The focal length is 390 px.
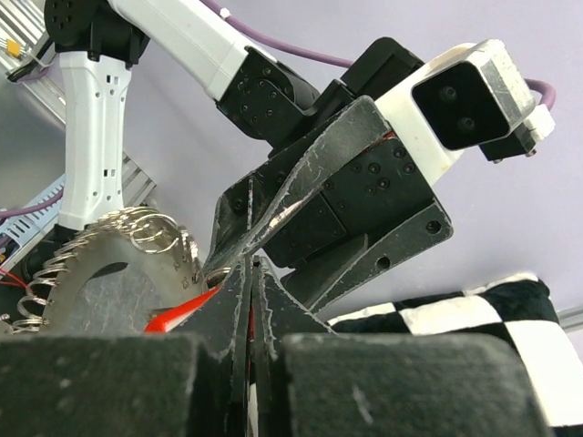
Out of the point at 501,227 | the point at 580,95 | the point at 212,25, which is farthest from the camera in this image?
the point at 501,227

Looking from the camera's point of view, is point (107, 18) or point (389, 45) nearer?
point (389, 45)

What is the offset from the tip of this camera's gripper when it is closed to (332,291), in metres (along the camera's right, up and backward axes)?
(0.034, -0.018, -0.045)

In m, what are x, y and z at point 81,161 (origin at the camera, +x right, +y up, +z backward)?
(-0.233, 0.063, -0.416)

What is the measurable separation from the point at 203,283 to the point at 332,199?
0.096 metres

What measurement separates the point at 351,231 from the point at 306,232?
2.6 cm

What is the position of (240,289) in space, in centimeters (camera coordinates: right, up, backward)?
(-1.4, -1.9, -10.7)

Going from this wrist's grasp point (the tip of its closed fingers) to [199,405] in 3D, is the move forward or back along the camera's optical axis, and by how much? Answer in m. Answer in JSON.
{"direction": "back", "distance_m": 0.112}

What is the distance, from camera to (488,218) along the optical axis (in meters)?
0.743

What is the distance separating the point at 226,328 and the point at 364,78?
0.810ft

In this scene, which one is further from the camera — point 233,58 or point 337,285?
point 233,58

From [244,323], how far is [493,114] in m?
0.164

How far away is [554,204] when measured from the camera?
71.2cm

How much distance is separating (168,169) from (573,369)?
2.530 feet

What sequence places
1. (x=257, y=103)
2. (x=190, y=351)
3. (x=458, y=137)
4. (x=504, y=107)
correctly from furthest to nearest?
(x=257, y=103), (x=458, y=137), (x=504, y=107), (x=190, y=351)

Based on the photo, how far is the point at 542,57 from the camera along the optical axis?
580 mm

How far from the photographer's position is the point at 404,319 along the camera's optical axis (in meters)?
0.757

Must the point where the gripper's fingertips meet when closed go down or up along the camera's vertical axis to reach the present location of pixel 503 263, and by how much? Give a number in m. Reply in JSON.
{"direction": "down", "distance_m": 0.070}

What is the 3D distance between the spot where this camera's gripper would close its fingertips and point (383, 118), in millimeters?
102

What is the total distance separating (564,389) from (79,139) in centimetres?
77.3

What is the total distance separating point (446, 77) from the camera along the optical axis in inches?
7.67

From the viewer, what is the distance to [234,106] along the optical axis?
12.43 inches

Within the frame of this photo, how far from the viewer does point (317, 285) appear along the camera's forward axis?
0.199m

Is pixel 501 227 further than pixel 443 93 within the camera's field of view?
Yes

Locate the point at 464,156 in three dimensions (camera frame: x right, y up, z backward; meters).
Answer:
(0.283, 0.103, -0.678)

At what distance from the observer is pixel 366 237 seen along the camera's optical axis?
0.218 m

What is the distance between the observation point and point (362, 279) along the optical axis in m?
0.204
